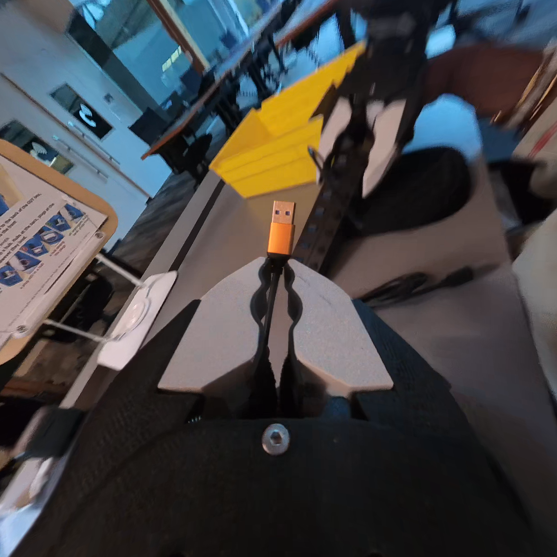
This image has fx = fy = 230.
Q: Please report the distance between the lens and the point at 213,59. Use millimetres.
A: ~4661 millimetres
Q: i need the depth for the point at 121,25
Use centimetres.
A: ~406.4 centimetres
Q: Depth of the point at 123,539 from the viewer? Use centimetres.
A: ~3.8 centimetres
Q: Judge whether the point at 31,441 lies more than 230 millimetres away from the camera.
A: yes
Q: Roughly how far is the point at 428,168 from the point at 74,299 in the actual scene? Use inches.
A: ~73.7 inches
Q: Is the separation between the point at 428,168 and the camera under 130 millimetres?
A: no
